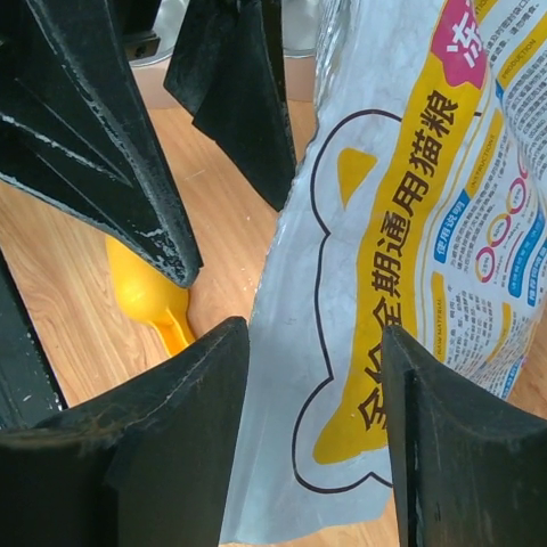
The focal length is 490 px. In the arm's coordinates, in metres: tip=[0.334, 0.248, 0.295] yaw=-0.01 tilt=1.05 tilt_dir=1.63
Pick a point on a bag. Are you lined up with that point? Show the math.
Bag: at (426, 217)
Going straight down, the gripper lands at: (320, 331)
Offset right in the image ≈ 0.039 m
Offset up in the image ≈ 0.049 m
Image right, in the arm's axes = (cos(yaw), sin(yaw)) = (cos(-0.01), sin(-0.01)) = (1.000, -0.010)
Image up, in the arm's axes = (-sin(yaw), cos(yaw)) = (0.010, 1.000)
Move = offset right × image right + offset up × image up = 0.039 × (1.000, -0.010) + 0.049 × (0.010, 1.000) = (0.039, 0.049) m
New position = tip + move = (0.334, 0.248) + (0.039, 0.049) = (0.373, 0.297) m
Distance to move = √(0.039² + 0.049²) = 0.063 m
Lined up (within 0.02 m)? 0.063 ≥ 0.02, so no
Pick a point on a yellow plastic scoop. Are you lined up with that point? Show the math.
Yellow plastic scoop: at (150, 299)
Going straight down, the gripper lands at: (320, 331)
Offset right in the image ≈ -0.183 m
Offset up in the image ≈ 0.039 m
Image right, in the arm's axes = (cos(yaw), sin(yaw)) = (cos(-0.01), sin(-0.01)) = (1.000, -0.010)
Image up, in the arm's axes = (-sin(yaw), cos(yaw)) = (0.010, 1.000)
Move = offset right × image right + offset up × image up = -0.183 × (1.000, -0.010) + 0.039 × (0.010, 1.000) = (-0.183, 0.041) m
New position = tip + move = (0.334, 0.248) + (-0.183, 0.041) = (0.151, 0.289) m
Distance to move = √((-0.183)² + 0.041²) = 0.188 m
Lined up (within 0.02 m)? 0.188 ≥ 0.02, so no
